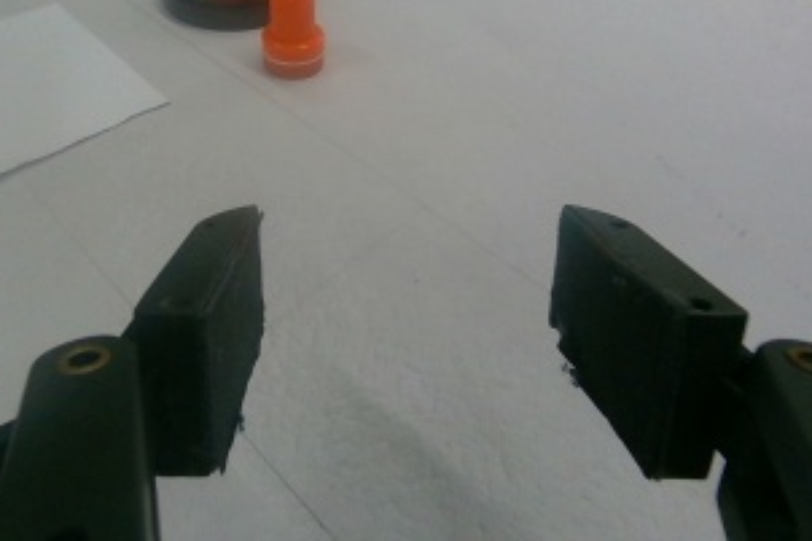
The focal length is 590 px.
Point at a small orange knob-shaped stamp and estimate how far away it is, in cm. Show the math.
Pixel: (291, 33)
Edge pixels: (267, 25), (318, 25)
Size in pixels = 318 - 267 = 51 px
Physical size ~ 2.1 cm
Distance = focal length * physical size / size in pixels = 590 * 2.1 / 51 = 24.3 cm
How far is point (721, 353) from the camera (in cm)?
6.9
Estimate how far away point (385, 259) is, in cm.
18.2
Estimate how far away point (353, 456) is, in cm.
14.1
